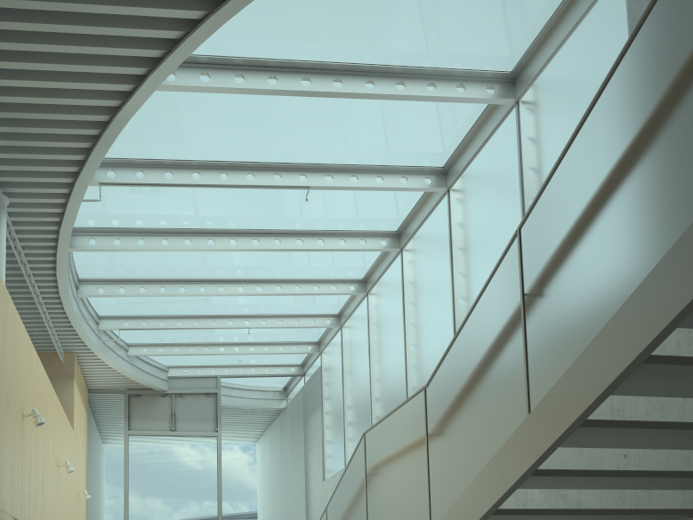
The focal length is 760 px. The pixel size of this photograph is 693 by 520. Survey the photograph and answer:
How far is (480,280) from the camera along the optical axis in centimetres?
847

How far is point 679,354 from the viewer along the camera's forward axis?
5146 millimetres

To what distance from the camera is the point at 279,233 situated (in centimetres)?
1082

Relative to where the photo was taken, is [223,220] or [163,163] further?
[223,220]

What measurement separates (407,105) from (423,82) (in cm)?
48

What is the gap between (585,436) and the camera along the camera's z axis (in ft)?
12.3

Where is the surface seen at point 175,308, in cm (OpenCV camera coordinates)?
(-289, 77, 1313)

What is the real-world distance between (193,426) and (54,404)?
245 inches

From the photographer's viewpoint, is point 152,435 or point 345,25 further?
point 152,435

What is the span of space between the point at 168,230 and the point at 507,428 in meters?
7.23

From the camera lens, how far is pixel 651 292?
3006 millimetres

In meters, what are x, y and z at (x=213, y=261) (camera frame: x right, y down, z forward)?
(-1.93, 0.03, 11.50)

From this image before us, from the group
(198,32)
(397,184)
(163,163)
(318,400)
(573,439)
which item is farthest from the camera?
(318,400)

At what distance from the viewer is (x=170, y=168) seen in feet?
29.2

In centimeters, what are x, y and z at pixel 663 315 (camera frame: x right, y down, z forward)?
(116, 20, 291)

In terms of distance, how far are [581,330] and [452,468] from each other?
5.07 feet

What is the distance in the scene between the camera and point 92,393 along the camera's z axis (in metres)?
15.9

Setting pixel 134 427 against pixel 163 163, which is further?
pixel 134 427

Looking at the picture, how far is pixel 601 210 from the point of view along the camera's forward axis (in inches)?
137

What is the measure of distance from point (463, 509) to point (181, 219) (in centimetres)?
671

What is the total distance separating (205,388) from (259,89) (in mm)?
10256

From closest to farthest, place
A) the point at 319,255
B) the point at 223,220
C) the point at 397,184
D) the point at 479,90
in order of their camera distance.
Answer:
the point at 479,90 < the point at 397,184 < the point at 223,220 < the point at 319,255

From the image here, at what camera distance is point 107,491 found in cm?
1513
